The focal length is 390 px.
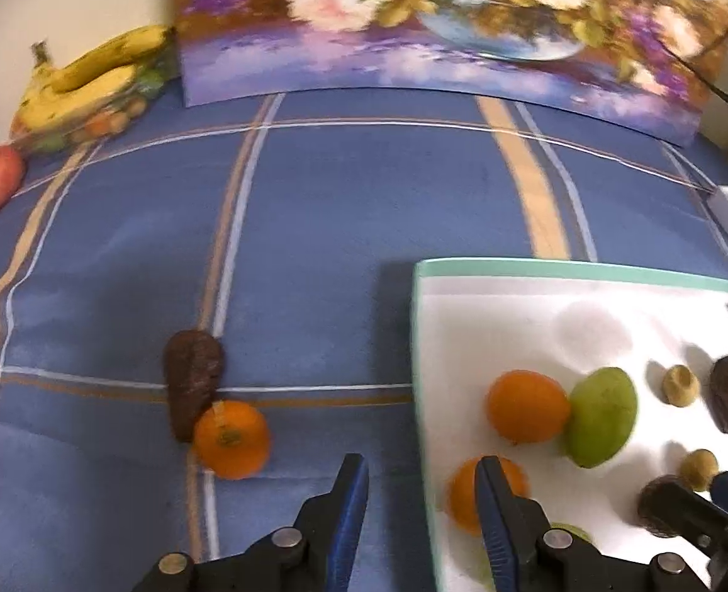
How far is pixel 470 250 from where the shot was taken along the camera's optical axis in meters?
0.227

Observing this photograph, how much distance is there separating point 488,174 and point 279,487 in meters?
0.243

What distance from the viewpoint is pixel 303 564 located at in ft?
0.208

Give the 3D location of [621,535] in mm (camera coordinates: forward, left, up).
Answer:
(137, -131, -119)

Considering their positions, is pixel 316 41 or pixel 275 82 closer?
pixel 316 41

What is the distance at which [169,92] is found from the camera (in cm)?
36.5

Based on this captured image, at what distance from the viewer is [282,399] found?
0.183 m

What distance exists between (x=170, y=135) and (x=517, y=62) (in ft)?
1.085

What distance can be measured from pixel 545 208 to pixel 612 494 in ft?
0.628

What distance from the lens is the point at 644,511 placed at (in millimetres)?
131

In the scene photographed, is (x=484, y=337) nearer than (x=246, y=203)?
Yes

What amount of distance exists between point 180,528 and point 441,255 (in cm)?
20.6

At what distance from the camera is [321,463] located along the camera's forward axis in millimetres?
166

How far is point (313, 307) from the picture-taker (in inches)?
8.22

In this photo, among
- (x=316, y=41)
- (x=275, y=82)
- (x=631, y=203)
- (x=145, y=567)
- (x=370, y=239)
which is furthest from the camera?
(x=275, y=82)

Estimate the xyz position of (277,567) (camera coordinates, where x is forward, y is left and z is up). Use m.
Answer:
(0.059, 0.019, -0.051)

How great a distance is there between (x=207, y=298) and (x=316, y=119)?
0.182 m

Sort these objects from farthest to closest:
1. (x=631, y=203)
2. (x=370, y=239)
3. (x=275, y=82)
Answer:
(x=275, y=82)
(x=631, y=203)
(x=370, y=239)

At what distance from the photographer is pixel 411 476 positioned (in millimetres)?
162

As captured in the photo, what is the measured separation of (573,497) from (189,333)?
20.7cm

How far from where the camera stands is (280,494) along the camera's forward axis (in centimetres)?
15.8

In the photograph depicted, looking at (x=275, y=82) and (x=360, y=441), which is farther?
(x=275, y=82)

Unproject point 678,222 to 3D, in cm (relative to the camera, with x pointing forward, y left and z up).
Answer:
(26.0, -27.7, 8.1)
